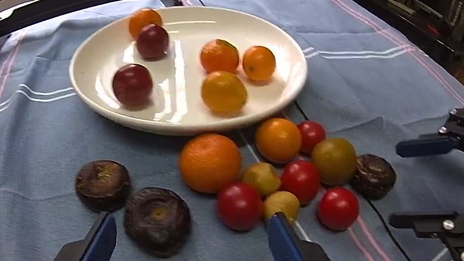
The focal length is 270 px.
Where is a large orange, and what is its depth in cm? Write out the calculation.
Position in the image: (218, 55)
Edge pixels: (199, 56), (238, 56)
Size in the image = 238 - 199 = 39 px
Actual size: about 4.1 cm
Distance = focal length * actual size / size in the image = 270 * 4.1 / 39 = 28.4 cm
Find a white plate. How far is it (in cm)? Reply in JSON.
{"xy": [176, 109], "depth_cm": 25.3}
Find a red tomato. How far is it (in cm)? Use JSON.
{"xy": [337, 212], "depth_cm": 15.9}
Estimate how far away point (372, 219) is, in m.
0.175
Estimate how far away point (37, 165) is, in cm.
21.4
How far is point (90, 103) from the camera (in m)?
0.216
